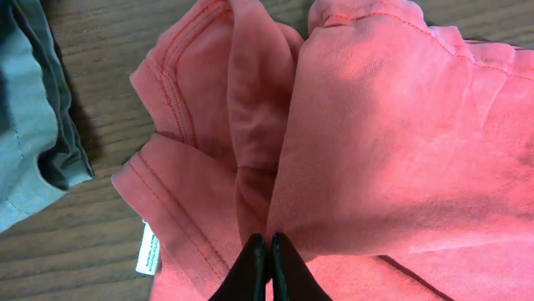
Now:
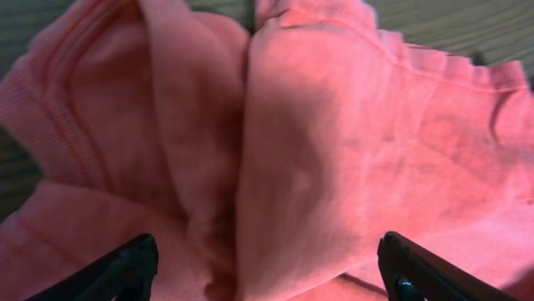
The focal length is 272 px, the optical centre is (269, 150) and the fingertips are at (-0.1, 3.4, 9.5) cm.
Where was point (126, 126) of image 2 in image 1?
[209, 100]
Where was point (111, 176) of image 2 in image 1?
[196, 134]
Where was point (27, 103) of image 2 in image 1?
[151, 80]
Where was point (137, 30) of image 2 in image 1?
[224, 31]
